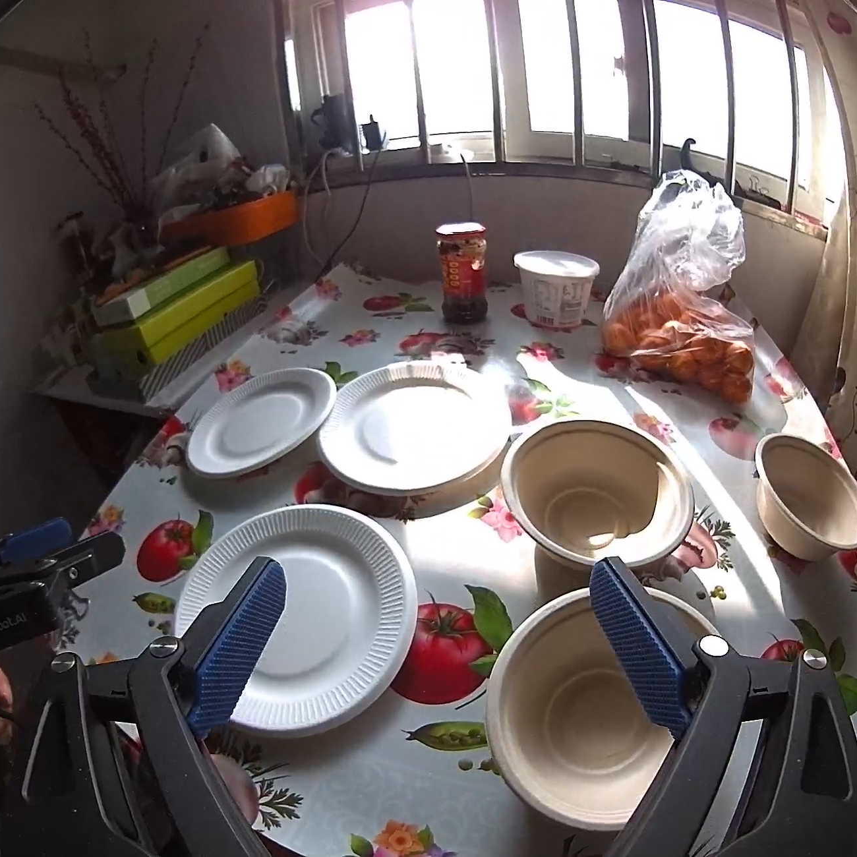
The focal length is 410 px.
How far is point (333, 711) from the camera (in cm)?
18.5
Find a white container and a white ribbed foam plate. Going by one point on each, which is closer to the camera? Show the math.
White container: pixel (558, 281), depth ~ 47.6 cm
White ribbed foam plate: pixel (419, 426), depth ~ 38.1 cm
Depths: 38.1 < 47.6
Answer: white ribbed foam plate
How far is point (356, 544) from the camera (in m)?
0.279
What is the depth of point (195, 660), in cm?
6.3
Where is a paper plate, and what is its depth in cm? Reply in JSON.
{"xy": [338, 644], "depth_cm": 22.9}
